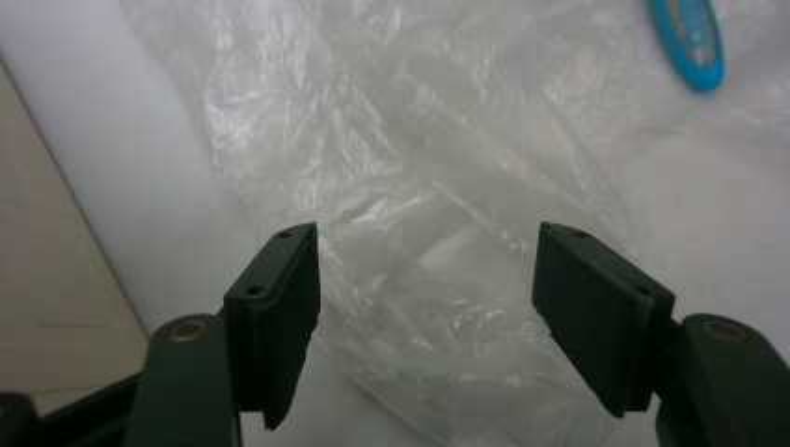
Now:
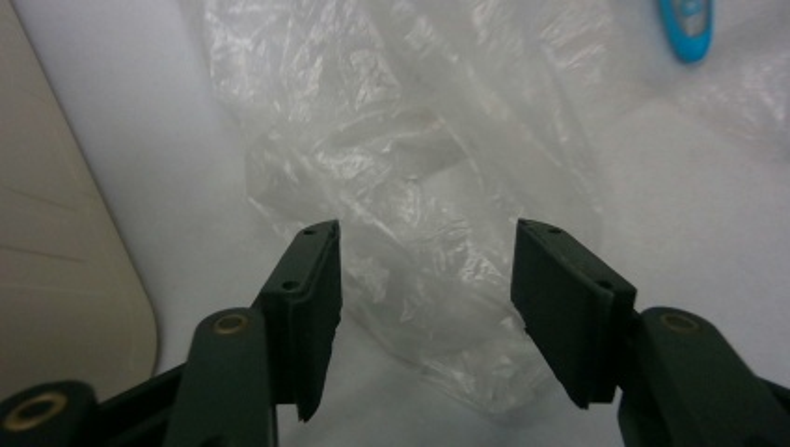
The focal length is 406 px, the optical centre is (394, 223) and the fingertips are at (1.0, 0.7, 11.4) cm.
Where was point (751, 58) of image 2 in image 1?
[774, 78]
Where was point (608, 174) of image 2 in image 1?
[636, 213]
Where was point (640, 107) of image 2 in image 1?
[660, 143]
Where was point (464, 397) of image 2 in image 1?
out of view
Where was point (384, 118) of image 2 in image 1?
[388, 191]
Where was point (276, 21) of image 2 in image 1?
[274, 104]
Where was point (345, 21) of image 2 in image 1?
[341, 100]
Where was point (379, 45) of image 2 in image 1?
[376, 121]
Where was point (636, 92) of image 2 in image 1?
[655, 130]
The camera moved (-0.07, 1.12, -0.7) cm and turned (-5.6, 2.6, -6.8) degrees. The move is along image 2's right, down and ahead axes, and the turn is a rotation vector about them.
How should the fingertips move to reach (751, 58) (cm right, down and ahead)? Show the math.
Same point in image 1: (774, 78)
Lens distortion: small
Without the rotation = (774, 78) rotated by (5.6, -2.6, 6.8) degrees = (769, 84)
Shift in y = 84 − 58 = 26 px
Pixels from centre = 84 − 223 = -139 px
Depth = (focal length × move down − pixels from centre × move ahead) ÷ shift = (406 × 1.12 − (-139) × (-0.7)) ÷ 26 = (454.72 − 97.3) ÷ 26 = 357.42 ÷ 26 = 13.7 cm
Right of the camera ≈ 12.2 cm
Down from the camera ≈ -5.7 cm
Offset = (right, down, depth) − fingertips = (12.2, -5.7, 13.7) − (1.0, 0.7, 11.4) = (11.2, -6.4, 2.3) cm
If I closed now, would that point be between the fingertips? no
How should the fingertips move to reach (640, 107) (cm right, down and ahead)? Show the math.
Same point in image 1: (660, 143)
Lens distortion: small
Without the rotation = (660, 143) rotated by (5.6, -2.6, 6.8) degrees = (649, 135)
Shift in y = 135 − 107 = 28 px
Pixels from centre = 135 − 223 = -88 px
Depth = (focal length × move down − pixels from centre × move ahead) ÷ shift = (406 × 1.12 − (-88) × (-0.7)) ÷ 28 = (454.72 − 61.6) ÷ 28 = 393.12 ÷ 28 = 14.0 cm
Right of the camera = (x − centre x) × depth ÷ focal length = (640 − 394) × 14.0 ÷ 406 = 8.5 cm
Down from the camera = (y − centre y) × depth ÷ focal length = (107 − 223) × 14.0 ÷ 406 = -4.0 cm
Offset = (right, down, depth) − fingertips = (8.5, -4.0, 14.0) − (1.0, 0.7, 11.4) = (7.5, -4.7, 2.6) cm
If I closed now, would that point be between the fingertips? no
